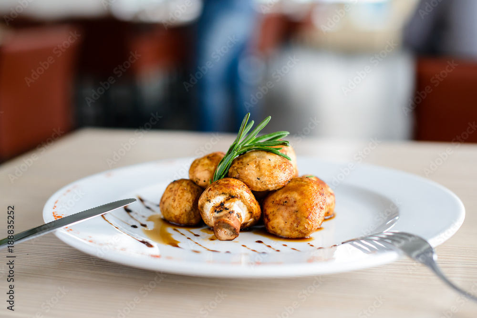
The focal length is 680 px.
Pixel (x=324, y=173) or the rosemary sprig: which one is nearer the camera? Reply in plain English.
Between pixel (x=324, y=173) and the rosemary sprig, the one more in the foreground is the rosemary sprig.

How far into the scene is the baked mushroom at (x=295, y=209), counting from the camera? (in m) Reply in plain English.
The range from the camera to the baked mushroom at (x=295, y=209) is 0.436 m.

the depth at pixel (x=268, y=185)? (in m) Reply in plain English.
The image puts pixel (x=268, y=185) at a depth of 0.454 m.

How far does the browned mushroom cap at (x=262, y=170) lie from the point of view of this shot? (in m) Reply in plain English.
The browned mushroom cap at (x=262, y=170) appears at a camera distance of 0.450 m.

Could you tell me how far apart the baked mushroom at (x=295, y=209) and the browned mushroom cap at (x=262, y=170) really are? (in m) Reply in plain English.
The distance separating the baked mushroom at (x=295, y=209) and the browned mushroom cap at (x=262, y=170) is roughly 0.035 m.

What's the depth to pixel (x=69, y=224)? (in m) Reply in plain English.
The camera sees pixel (x=69, y=224) at a depth of 0.420 m.

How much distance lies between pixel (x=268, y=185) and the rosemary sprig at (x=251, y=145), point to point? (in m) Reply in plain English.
The vector from pixel (x=268, y=185) to the rosemary sprig at (x=251, y=145) has a length of 0.032 m.

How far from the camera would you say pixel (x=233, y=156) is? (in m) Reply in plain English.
The z-distance from the camera to pixel (x=233, y=156) is 0.462 m.

